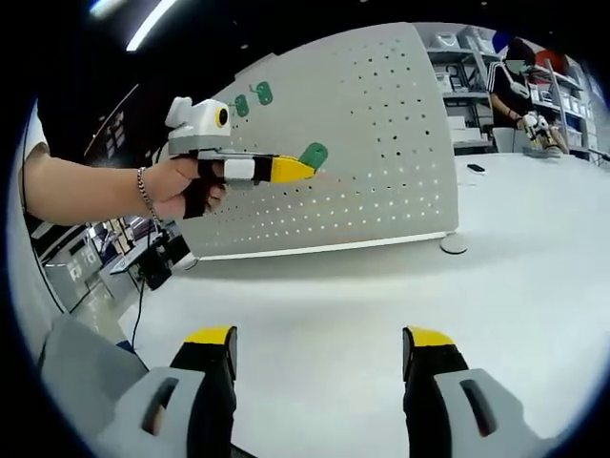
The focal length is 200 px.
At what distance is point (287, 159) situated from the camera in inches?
8.03

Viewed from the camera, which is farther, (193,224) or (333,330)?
(193,224)

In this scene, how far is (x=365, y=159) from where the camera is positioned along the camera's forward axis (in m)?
0.291

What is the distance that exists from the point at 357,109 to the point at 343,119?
28mm

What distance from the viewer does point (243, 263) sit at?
459mm

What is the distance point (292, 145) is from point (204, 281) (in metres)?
0.372

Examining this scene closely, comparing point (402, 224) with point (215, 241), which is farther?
point (215, 241)

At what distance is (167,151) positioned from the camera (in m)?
0.401

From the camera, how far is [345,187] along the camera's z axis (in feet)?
1.061

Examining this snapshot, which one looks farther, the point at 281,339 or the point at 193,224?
the point at 193,224

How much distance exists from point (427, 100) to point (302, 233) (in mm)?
326

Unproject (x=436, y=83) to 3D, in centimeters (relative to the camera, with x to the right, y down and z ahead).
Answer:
(17.5, -22.1, 19.3)

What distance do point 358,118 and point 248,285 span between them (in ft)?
1.146

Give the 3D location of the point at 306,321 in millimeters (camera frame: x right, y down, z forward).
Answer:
(-13, 113, 247)

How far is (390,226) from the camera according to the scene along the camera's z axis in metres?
0.333

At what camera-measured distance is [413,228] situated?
12.60 inches

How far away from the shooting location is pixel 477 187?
0.435m

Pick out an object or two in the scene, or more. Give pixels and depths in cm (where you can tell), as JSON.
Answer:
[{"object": "green hook", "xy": [313, 155], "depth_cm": 21.6}, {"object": "pegboard", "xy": [381, 143], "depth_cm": 27.0}, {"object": "person", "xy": [519, 91]}]
